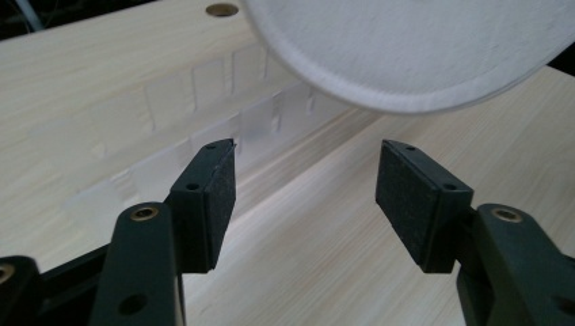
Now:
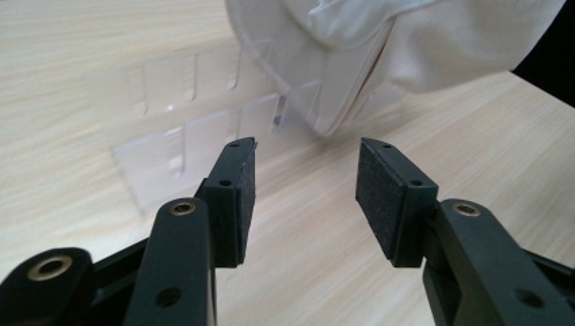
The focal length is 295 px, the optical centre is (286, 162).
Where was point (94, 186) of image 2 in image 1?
[65, 234]
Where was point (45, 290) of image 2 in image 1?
on the gripper
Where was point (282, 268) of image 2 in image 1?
[258, 291]
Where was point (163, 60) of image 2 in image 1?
[110, 99]
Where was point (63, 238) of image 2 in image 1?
hidden
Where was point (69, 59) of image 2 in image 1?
[34, 103]
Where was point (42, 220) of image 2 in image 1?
hidden
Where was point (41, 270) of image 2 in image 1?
on the gripper
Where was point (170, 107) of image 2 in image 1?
[131, 142]
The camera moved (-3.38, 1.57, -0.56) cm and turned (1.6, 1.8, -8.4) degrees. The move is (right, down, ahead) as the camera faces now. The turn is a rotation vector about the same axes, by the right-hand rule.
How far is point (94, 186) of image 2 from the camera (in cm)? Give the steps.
Match in image 1: (65, 234)
Lens distortion: small
Corrected for the turn = (65, 234) rotated by (-1.6, -1.8, 8.4) degrees = (40, 210)
Shift in x = 40 − 94 = -54 px
Pixels from centre = 40 − 286 = -246 px
Depth = (focal length × move right − pixels from centre × move ahead) ÷ shift = (295 × (-3.38) − (-246) × (-0.56)) ÷ (-54) = (-997.1 − 137.76) ÷ (-54) = -1134.86 ÷ (-54) = 21.0 cm
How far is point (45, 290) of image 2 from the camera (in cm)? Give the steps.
Match in image 1: it moves with the camera, so can't triangulate
Estimated depth ≈ 5.1 cm
